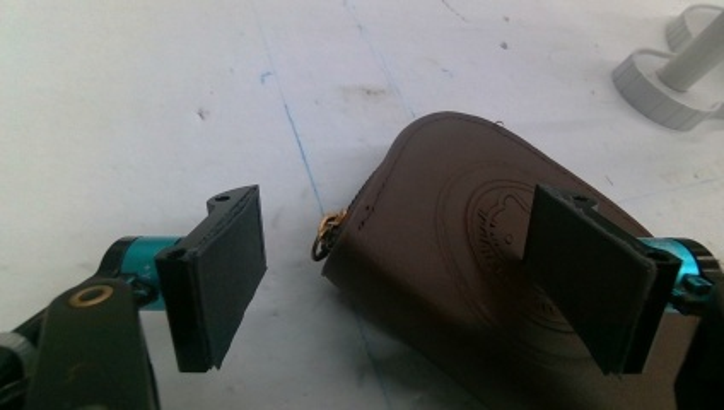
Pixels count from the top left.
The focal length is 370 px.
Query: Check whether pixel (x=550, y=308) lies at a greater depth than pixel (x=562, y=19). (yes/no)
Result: no
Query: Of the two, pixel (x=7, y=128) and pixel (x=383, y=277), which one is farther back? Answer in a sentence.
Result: In terms of distance to the camera, between pixel (x=7, y=128) and pixel (x=383, y=277) the larger belongs to pixel (x=7, y=128).
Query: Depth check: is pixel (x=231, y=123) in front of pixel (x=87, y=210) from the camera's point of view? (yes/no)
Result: no
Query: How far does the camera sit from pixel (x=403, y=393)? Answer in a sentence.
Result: The depth of pixel (x=403, y=393) is 4.2 inches.
